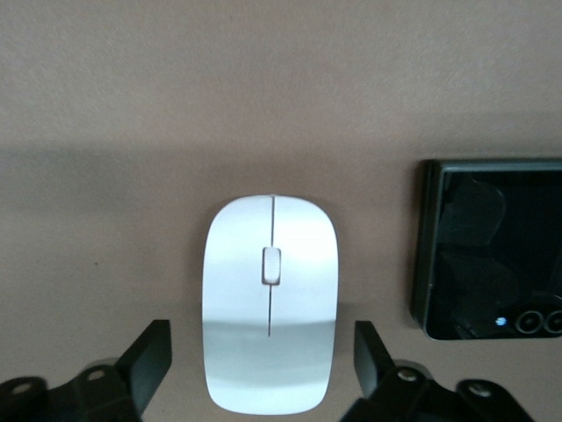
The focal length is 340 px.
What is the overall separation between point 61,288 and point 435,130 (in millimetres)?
184

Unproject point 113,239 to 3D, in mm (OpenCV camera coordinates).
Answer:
(-77, 11, 153)

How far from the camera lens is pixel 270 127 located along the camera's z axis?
5.62 inches

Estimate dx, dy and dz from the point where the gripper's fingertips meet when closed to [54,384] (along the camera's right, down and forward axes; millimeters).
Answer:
(-106, 24, 7)

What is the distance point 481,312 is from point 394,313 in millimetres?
38

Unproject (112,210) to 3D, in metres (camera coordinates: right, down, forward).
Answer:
(-0.076, -0.002, 0.150)

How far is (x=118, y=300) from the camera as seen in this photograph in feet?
0.53

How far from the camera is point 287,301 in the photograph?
0.14m

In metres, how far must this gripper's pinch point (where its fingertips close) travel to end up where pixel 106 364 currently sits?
0.08

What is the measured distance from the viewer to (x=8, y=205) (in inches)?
5.84

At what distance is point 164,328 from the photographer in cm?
14.7

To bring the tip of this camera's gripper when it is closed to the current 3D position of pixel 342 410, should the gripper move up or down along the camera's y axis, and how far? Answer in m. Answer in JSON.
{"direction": "down", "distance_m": 0.041}

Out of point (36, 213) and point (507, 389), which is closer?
point (36, 213)

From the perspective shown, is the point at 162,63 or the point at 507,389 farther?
the point at 507,389

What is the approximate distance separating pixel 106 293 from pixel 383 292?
0.13 m

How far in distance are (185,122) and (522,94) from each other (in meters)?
0.14

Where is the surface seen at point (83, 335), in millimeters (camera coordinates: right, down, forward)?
(-98, 59, 165)

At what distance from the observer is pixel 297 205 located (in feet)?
0.45

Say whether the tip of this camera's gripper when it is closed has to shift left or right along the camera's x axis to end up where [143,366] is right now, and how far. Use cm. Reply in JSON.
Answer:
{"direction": "left", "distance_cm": 4.1}

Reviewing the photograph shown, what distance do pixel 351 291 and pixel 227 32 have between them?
124 millimetres

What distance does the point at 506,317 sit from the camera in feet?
0.50

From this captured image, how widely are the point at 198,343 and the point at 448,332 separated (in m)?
0.12

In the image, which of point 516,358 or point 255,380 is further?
point 516,358

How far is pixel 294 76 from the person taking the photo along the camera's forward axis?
0.452ft

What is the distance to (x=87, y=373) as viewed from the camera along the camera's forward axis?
107 mm
